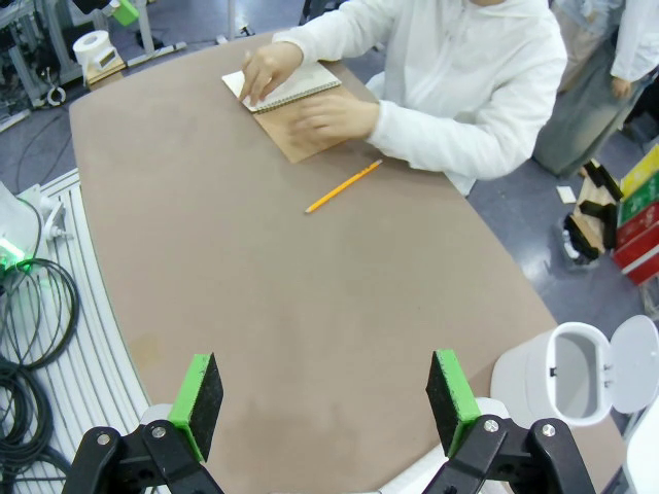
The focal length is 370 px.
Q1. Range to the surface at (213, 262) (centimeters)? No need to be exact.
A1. 52 centimeters

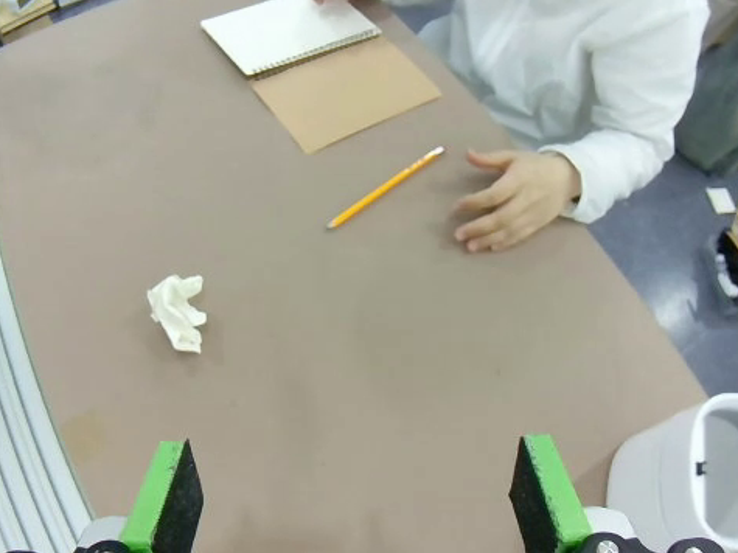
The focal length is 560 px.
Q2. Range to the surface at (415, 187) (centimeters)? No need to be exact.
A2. 62 centimeters

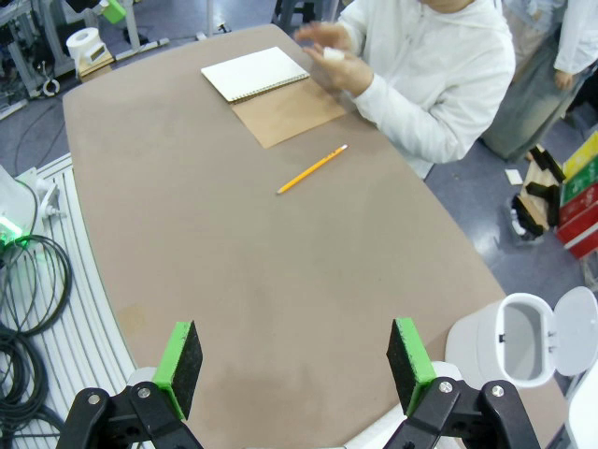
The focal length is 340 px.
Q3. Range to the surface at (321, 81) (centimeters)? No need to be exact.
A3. 73 centimeters

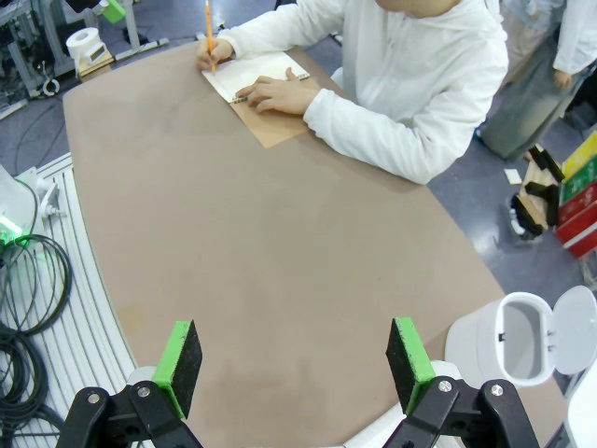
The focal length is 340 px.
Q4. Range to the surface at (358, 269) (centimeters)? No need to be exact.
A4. 54 centimeters

